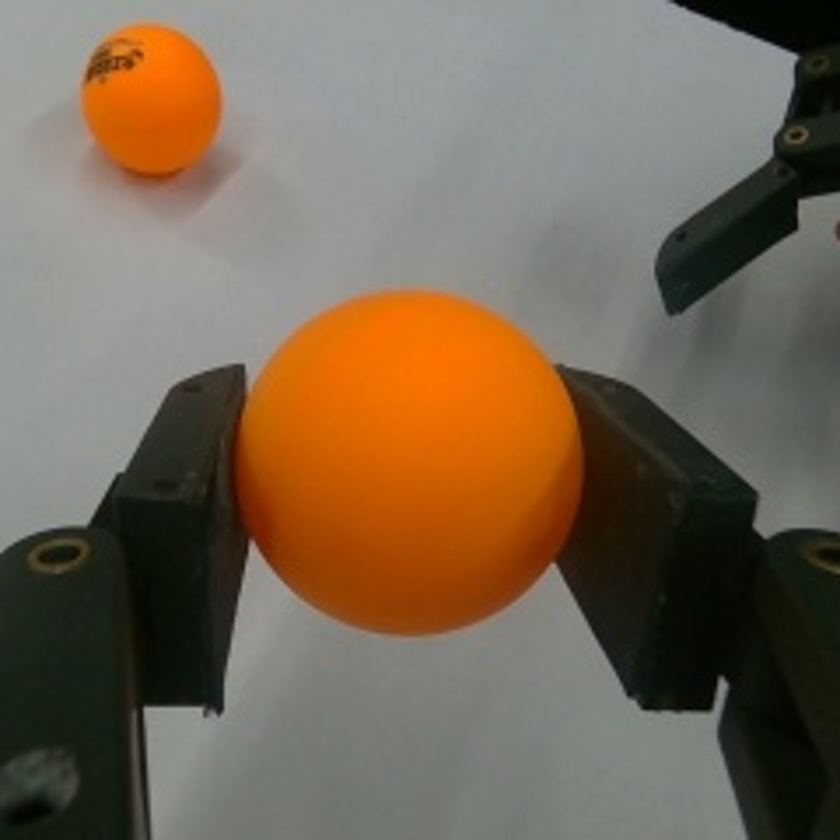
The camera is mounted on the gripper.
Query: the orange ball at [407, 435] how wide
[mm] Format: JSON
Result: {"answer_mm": 40}
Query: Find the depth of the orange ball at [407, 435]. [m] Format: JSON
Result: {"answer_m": 0.081}
